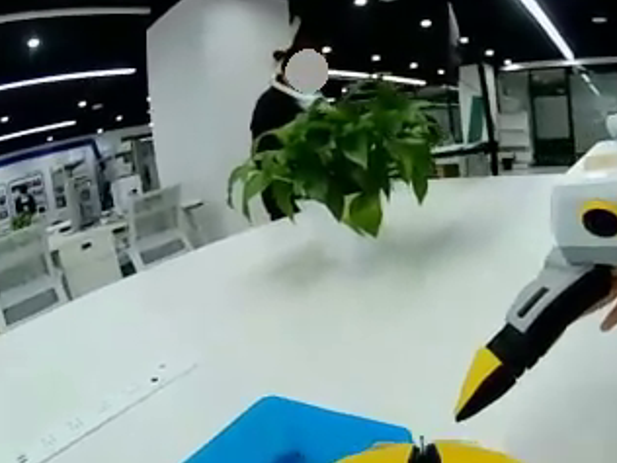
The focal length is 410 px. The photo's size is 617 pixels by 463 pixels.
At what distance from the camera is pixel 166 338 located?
0.571 meters

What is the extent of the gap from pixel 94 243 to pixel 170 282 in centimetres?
186.8

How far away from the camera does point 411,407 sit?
31.6 cm

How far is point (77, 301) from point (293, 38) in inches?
140.18

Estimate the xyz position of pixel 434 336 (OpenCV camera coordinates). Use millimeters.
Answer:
(135, 116, 426)

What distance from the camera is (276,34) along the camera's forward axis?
3.618m

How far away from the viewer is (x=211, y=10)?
10.267ft

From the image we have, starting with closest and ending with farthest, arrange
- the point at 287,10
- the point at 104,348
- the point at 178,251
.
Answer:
the point at 104,348
the point at 178,251
the point at 287,10

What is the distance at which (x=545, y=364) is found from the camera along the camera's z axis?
32.0 centimetres

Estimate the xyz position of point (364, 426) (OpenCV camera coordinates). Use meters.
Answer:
(0.030, 0.122, 0.237)

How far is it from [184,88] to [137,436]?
3451 millimetres

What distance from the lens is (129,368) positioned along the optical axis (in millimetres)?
493

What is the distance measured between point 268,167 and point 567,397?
59.6cm

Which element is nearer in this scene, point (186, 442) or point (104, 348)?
point (186, 442)

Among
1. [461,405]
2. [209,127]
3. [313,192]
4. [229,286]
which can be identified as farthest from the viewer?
[209,127]

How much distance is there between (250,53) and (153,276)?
2.961 meters

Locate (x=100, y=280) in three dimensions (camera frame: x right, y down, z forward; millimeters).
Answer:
(-1367, 280, 2414)

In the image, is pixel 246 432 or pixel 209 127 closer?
pixel 246 432

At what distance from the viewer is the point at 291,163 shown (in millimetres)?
723

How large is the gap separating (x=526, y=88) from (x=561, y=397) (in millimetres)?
5719

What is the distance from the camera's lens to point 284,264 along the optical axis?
85.0cm

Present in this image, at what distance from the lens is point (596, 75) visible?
436.0 centimetres

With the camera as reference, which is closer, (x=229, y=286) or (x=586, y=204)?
(x=586, y=204)
